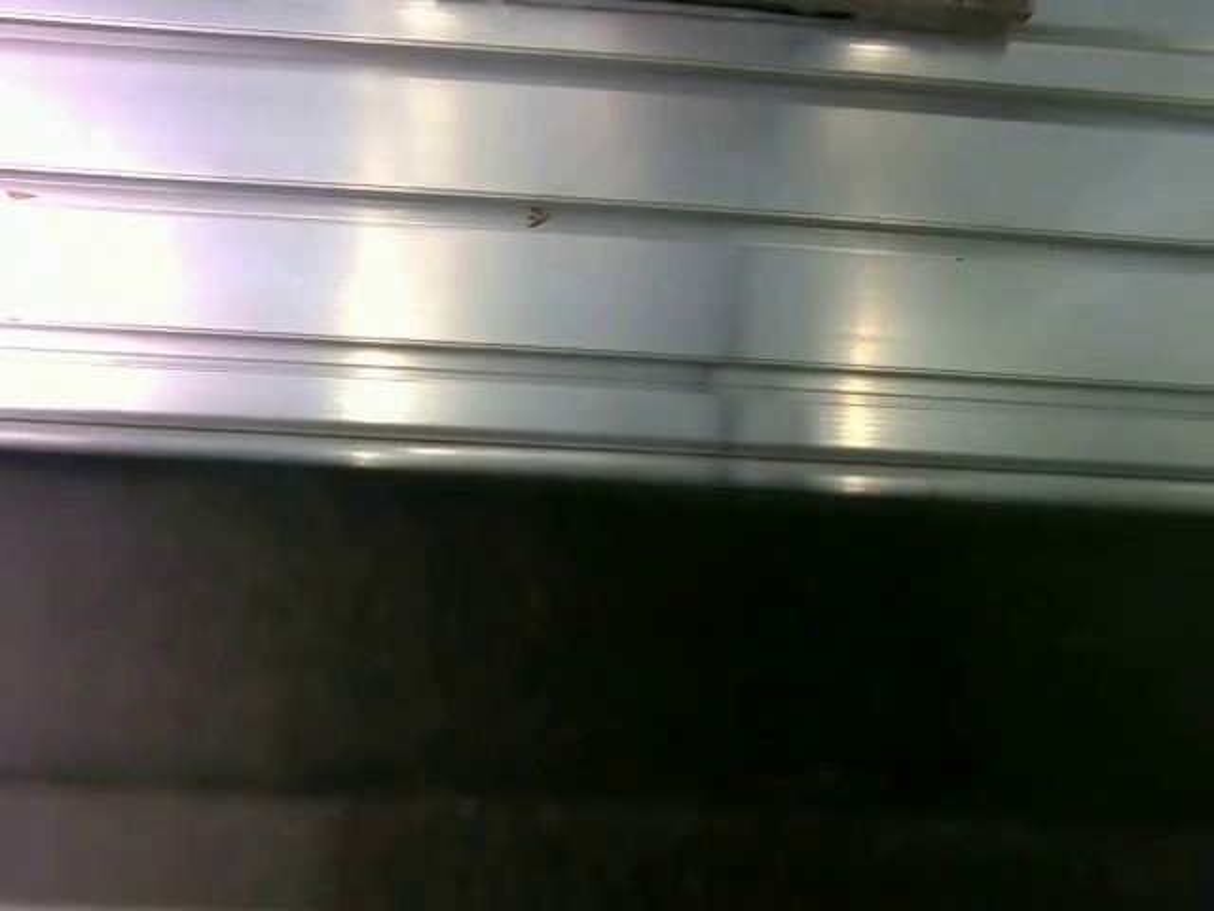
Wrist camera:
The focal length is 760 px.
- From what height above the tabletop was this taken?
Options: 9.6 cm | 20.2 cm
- 20.2 cm
